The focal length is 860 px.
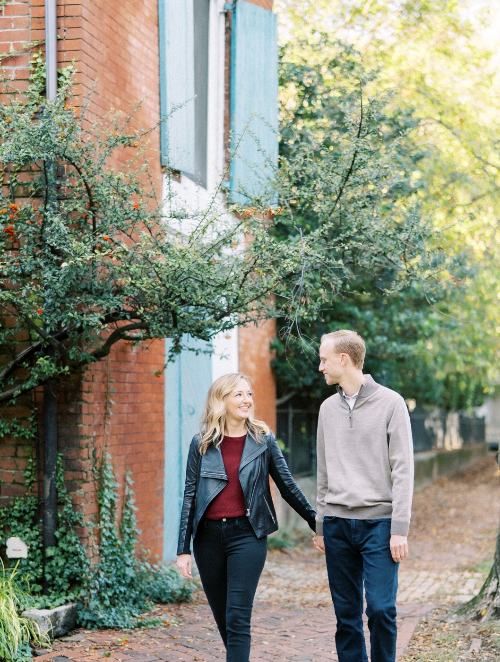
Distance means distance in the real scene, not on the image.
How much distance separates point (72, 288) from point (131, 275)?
1.48ft

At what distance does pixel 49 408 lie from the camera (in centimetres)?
622

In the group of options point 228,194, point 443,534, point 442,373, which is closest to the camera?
point 228,194

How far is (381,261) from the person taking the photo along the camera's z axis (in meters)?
7.01

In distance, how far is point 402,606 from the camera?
24.1 ft

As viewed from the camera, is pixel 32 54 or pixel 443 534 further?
pixel 443 534

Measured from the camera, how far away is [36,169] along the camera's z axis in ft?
20.7

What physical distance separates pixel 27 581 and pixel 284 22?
47.9ft

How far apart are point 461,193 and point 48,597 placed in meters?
13.4

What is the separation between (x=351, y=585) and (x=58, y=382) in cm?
296

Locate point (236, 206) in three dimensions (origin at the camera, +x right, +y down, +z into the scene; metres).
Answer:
(-0.10, -0.87, 6.05)

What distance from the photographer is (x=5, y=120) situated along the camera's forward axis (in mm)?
5950

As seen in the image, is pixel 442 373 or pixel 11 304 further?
pixel 442 373

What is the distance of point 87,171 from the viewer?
18.7 feet

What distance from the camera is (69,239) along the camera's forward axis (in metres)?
5.62

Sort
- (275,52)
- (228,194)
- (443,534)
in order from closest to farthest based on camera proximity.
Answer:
(228,194) → (275,52) → (443,534)

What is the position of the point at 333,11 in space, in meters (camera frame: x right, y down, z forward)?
(1.68, -6.44, 17.51)

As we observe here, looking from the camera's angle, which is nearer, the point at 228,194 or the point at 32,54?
the point at 32,54

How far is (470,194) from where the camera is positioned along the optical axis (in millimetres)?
16555

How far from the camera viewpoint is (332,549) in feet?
14.1

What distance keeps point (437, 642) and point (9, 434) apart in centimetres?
341

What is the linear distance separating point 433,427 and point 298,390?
35.6 ft

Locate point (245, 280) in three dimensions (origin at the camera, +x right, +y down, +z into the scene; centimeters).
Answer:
(-3, -35, 590)
